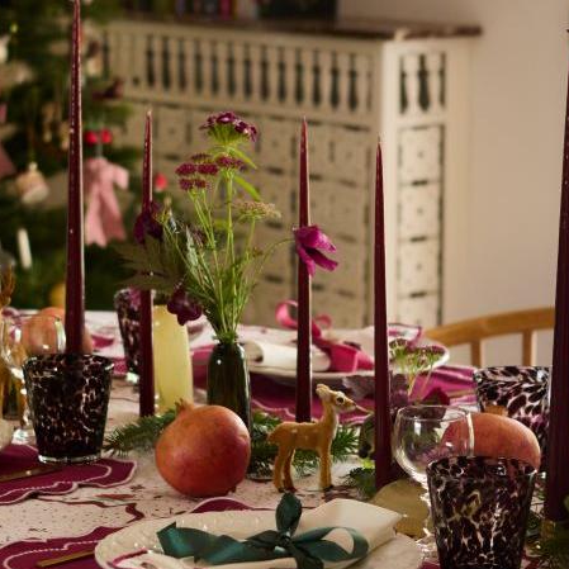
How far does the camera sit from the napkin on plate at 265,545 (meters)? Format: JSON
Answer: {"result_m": 2.388}
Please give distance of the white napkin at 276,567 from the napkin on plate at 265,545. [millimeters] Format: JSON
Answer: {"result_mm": 32}
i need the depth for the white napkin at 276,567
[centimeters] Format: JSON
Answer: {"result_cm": 236.4}
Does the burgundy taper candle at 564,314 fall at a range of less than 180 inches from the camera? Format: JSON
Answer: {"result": true}
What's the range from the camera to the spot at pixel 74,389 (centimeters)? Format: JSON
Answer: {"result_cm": 280.1}
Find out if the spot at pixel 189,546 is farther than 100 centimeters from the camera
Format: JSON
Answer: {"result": true}
